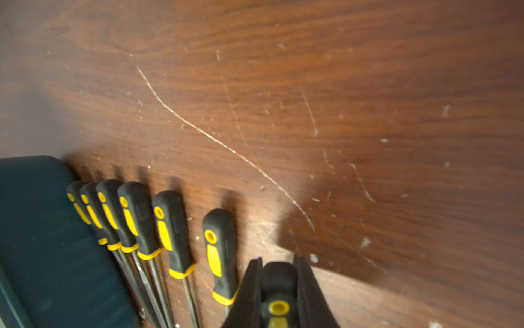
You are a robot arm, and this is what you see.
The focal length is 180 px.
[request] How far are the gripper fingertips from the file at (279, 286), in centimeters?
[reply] around 2.3 centimeters
